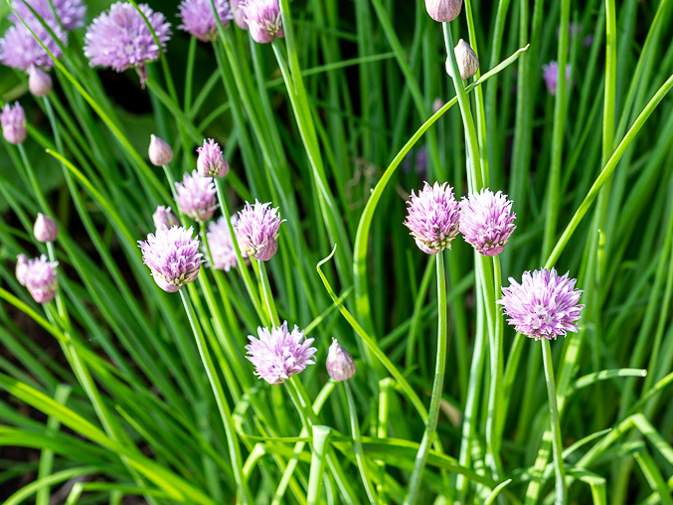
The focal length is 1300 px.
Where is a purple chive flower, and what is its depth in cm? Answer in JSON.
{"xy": [126, 38], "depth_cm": 45.2}
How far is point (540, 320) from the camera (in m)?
0.348
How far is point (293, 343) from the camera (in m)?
0.372
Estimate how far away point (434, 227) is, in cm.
34.7
